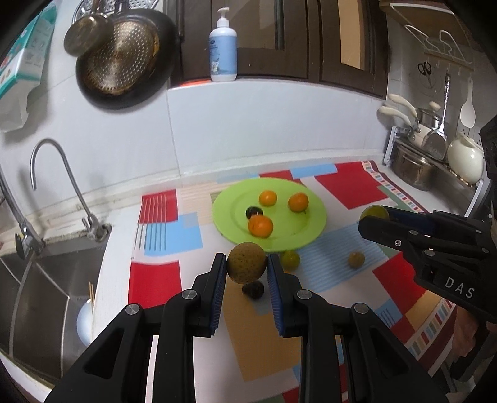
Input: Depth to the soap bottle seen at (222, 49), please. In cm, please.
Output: 28.3
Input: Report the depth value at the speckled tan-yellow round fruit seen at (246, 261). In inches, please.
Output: 4.2
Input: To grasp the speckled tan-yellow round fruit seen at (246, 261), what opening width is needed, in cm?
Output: 2.3
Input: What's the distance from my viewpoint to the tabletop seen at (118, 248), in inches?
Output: 11.9
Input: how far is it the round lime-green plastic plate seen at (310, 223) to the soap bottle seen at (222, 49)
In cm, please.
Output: 38.9
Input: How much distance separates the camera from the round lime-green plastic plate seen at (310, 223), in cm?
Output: 32.9
